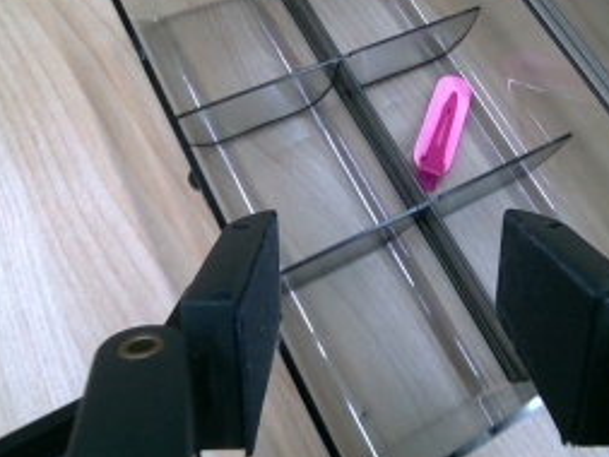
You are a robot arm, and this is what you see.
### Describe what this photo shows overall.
A see-through organizer with dividers sits on a light wood-grain surface, and one of its compartments holds a small pink item that looks like a clip. Two black gripper fingers reach into view from the lower left and lower right.

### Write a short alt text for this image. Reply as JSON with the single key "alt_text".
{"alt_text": "Black gripper fingers above a clear divided organizer with a small pink item inside"}

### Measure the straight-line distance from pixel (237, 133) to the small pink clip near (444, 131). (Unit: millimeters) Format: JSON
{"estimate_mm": 76}

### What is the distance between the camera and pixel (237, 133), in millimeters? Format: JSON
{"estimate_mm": 191}

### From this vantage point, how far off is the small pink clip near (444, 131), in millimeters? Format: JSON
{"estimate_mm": 191}

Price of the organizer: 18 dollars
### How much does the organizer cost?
The organizer costs 18 dollars.

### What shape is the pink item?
It is a long, narrow shape with rounded ends.

